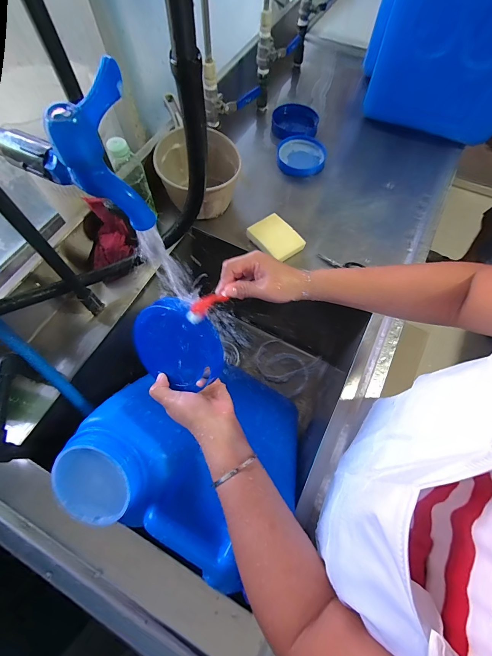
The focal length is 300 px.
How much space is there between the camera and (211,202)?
0.604 meters

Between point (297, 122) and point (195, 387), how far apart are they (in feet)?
2.538

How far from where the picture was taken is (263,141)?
2.909 ft

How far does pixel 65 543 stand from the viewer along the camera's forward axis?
43.4 centimetres

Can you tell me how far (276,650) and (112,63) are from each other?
0.483 m

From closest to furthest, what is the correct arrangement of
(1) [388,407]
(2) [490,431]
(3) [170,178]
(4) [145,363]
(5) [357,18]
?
(2) [490,431] → (1) [388,407] → (4) [145,363] → (3) [170,178] → (5) [357,18]

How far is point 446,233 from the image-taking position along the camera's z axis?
2.036 meters

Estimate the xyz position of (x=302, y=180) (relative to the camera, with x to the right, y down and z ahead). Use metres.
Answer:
(0.137, -0.356, 0.720)

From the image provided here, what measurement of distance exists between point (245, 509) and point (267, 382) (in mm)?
565

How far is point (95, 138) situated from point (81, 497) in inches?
16.18

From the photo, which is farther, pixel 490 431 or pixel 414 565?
pixel 490 431

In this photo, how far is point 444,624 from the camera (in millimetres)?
160

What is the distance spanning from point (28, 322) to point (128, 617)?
0.498m

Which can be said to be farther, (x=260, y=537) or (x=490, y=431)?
(x=260, y=537)

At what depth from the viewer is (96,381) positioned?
0.600 metres

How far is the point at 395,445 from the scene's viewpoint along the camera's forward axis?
28.1 cm

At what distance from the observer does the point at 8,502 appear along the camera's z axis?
463mm

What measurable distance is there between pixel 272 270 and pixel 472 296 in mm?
238

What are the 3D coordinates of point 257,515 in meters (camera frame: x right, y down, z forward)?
(0.012, 0.195, 0.311)

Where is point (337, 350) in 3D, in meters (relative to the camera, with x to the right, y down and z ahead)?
(0.267, 0.065, 0.874)

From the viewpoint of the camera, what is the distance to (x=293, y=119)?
791mm

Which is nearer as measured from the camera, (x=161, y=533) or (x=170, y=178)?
(x=161, y=533)

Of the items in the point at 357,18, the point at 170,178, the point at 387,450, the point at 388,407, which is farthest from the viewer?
the point at 357,18
